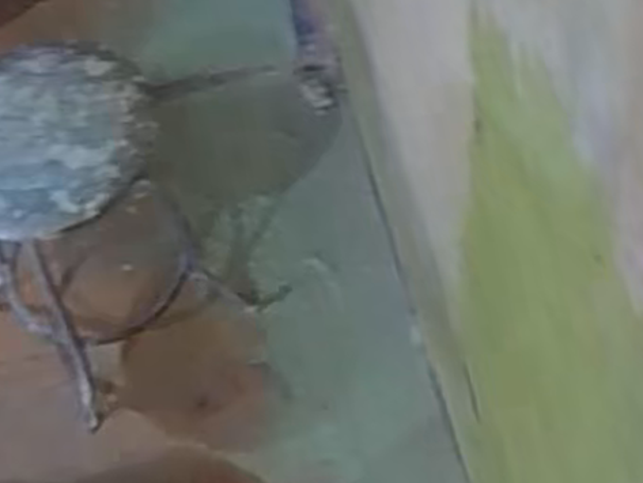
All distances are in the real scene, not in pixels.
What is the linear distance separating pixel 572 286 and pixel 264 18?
4.242 feet

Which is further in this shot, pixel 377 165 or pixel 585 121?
pixel 377 165

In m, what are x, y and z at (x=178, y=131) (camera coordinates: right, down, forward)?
(-0.267, -0.207, 1.987)

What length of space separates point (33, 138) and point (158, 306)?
0.42 m

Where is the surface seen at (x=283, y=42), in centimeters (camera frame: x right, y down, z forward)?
(-6.7, -34.9, 183.7)

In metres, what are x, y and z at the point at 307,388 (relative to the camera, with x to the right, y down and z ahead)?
(-0.020, 0.229, 1.650)

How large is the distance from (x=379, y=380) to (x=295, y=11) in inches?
25.12

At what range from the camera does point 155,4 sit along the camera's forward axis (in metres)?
1.90

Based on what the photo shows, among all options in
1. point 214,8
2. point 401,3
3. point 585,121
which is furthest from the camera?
point 214,8

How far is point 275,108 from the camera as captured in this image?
1.91m

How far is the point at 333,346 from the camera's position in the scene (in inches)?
66.34

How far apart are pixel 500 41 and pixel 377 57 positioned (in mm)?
1084

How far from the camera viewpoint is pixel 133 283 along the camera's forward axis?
1.70 metres

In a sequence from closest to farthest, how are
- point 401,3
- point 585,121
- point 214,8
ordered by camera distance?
point 585,121, point 401,3, point 214,8

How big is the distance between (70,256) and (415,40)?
2.176 ft

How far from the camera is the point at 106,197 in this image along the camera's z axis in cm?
126.6

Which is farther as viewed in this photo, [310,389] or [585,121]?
[310,389]

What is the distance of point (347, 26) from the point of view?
1.74 meters

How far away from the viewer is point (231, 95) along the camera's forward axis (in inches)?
76.93

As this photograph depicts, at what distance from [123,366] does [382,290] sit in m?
0.42

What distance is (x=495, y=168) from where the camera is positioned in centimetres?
76.8

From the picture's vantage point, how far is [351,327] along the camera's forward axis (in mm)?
1688

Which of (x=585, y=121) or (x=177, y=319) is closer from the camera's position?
(x=585, y=121)
